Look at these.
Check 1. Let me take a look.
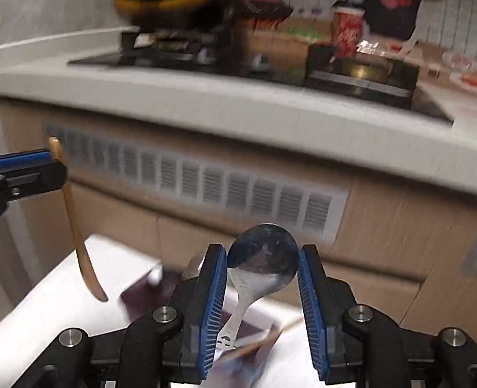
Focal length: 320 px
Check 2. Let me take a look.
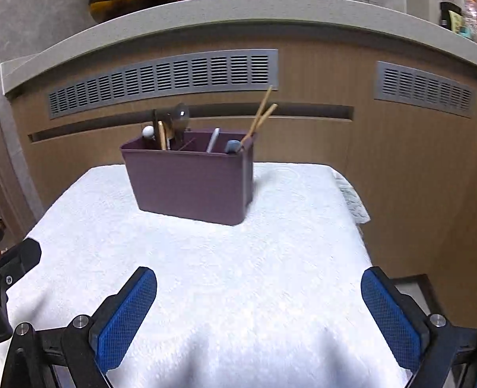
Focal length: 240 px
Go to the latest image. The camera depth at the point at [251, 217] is 343 millimetres.
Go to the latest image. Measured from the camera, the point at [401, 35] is 301 millimetres away.
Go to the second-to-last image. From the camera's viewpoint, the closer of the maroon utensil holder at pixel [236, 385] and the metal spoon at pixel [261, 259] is the metal spoon.
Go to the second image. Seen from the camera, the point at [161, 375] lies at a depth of 159 millimetres.
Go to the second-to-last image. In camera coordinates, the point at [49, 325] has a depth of 408 millimetres.
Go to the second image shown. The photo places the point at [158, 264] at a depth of 274 millimetres.
